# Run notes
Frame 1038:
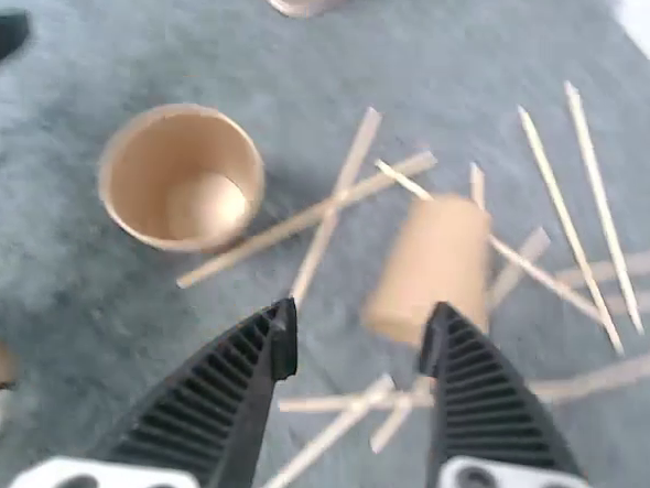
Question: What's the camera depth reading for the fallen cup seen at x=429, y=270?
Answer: Roughly 29.0 cm.

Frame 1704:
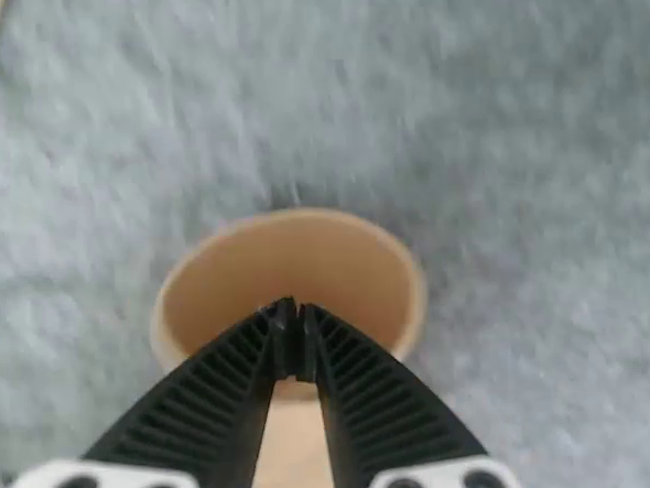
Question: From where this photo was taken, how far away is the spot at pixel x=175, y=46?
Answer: The spot at pixel x=175, y=46 sits about 15.4 cm away.

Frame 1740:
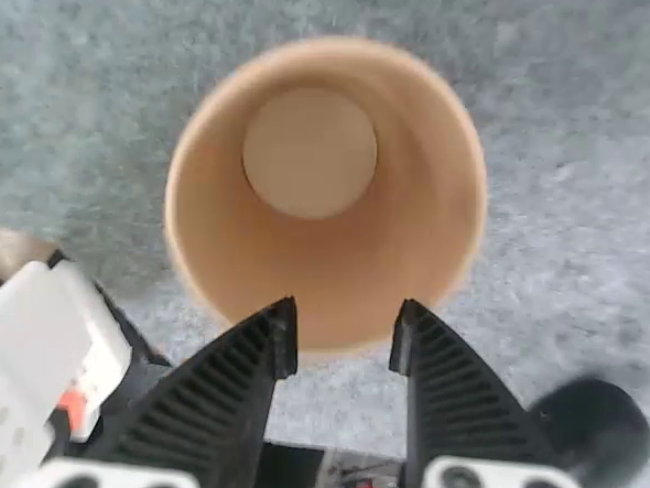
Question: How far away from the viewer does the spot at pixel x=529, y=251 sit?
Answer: Roughly 22.2 cm from the viewpoint.

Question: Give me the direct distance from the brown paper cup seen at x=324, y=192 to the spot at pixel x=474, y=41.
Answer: approx 8.1 cm

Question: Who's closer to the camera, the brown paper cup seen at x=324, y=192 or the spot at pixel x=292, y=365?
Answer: The spot at pixel x=292, y=365 is closer.

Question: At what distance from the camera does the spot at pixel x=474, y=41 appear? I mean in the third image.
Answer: Roughly 18.6 cm from the viewpoint.

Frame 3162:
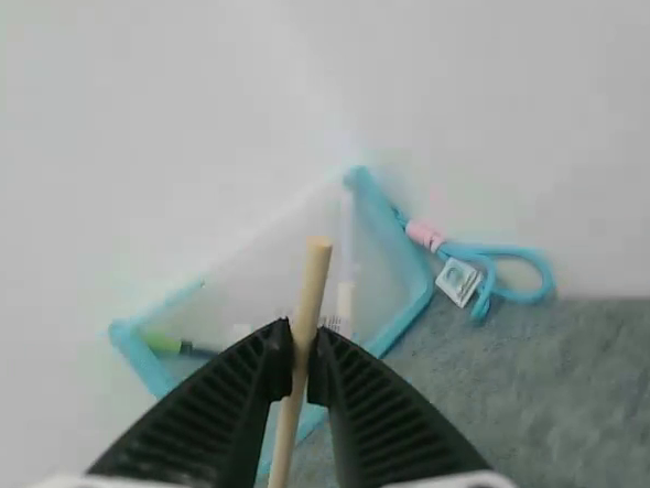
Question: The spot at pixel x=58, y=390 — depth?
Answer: Roughly 28.6 cm from the viewpoint.

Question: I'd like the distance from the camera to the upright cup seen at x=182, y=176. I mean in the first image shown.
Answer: Roughly 33.2 cm from the viewpoint.

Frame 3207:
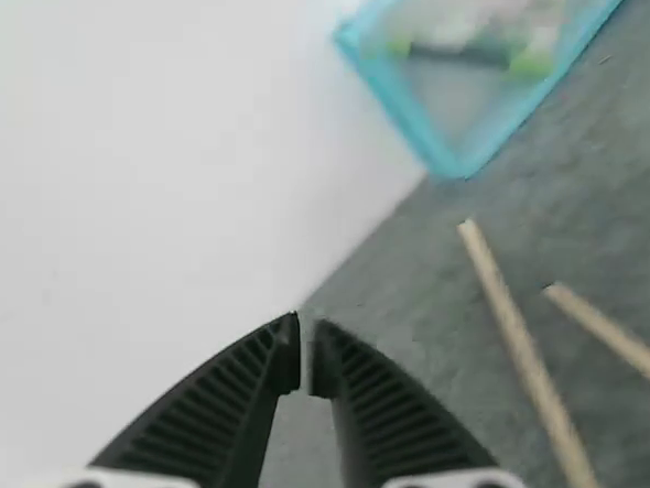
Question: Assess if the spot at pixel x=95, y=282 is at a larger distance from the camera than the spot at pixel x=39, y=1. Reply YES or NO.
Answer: YES.

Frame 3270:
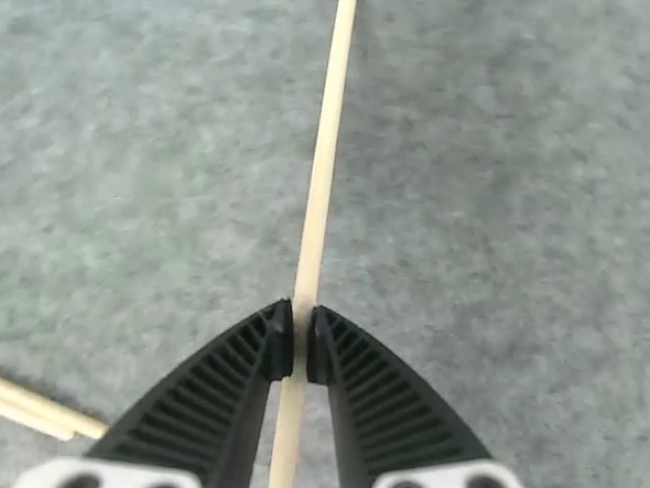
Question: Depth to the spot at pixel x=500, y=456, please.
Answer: Estimated at 18.4 cm.

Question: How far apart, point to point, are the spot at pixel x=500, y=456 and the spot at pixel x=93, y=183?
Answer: Straight line: 18.4 cm.

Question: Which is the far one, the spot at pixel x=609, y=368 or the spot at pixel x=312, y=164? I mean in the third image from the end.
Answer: The spot at pixel x=312, y=164 is deeper.

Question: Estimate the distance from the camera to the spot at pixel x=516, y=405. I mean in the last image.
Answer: Close to 18.2 cm.

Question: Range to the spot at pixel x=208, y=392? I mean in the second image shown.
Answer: I'd estimate 9.5 cm.

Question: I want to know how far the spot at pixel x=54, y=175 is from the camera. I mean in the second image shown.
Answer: 17.7 cm from the camera.

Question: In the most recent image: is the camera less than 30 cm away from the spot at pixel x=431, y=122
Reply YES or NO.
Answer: YES.

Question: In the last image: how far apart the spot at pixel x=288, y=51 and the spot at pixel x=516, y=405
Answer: 15.5 cm or so.

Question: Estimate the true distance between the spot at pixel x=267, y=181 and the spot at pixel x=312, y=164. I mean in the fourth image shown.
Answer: My estimate is 3.9 cm.

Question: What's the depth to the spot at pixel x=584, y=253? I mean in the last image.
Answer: Somewhere near 17.8 cm.

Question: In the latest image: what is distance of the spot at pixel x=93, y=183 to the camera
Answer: Depth: 19.2 cm.

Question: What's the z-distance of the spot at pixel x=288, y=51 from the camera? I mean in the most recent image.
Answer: Roughly 18.2 cm from the viewpoint.

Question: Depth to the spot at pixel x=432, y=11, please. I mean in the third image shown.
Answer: 18.1 cm from the camera.

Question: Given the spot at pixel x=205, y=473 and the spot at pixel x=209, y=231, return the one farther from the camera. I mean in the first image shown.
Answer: I think the spot at pixel x=209, y=231.

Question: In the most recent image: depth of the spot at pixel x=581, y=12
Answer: Depth: 17.2 cm.

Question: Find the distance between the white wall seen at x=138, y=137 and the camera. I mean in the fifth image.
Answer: Depth: 24.8 cm.

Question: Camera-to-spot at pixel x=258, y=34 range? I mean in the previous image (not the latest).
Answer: Its depth is about 25.2 cm.

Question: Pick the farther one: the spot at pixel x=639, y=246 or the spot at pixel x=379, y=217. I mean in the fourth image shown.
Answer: That's the spot at pixel x=379, y=217.

